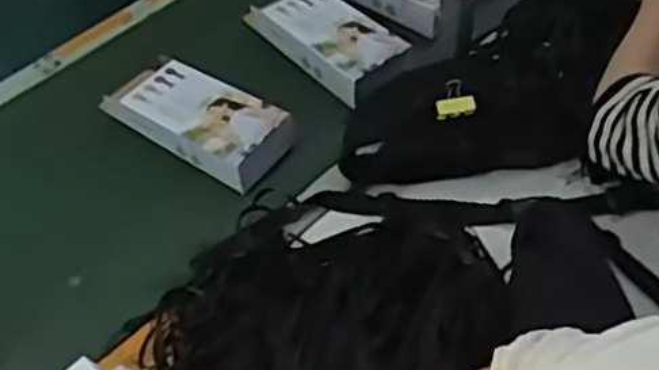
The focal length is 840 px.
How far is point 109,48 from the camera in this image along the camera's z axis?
1.049 m

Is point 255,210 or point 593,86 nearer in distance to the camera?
point 255,210

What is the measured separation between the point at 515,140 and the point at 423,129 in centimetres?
10.5

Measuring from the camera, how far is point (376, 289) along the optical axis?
0.781 m

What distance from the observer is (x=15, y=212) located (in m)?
0.887

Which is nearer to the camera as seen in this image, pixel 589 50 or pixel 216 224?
pixel 216 224

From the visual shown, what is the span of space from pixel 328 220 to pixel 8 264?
33.3 centimetres

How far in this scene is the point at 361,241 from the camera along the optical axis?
0.861 metres

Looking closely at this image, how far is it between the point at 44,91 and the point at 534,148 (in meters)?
0.590

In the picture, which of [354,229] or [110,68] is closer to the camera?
[354,229]

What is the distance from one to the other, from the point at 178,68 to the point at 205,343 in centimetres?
36.6

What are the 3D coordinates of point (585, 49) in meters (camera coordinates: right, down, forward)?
(0.309, -0.165, 1.027)

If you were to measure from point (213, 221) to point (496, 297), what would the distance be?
0.306 metres

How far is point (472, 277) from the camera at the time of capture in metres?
0.819

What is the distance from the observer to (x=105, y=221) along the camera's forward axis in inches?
36.11

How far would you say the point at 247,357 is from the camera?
707 mm

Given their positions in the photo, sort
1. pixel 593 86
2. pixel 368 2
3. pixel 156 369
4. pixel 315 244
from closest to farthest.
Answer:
pixel 156 369 → pixel 315 244 → pixel 593 86 → pixel 368 2

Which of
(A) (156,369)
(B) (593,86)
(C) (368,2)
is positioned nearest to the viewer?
(A) (156,369)

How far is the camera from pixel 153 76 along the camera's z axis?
0.979 metres

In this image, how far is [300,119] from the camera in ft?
3.177

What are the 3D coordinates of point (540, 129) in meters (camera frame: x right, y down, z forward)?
(0.233, -0.062, 0.941)

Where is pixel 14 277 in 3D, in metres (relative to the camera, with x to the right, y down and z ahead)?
(-0.321, 0.094, 0.841)

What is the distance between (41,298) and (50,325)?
0.030 m
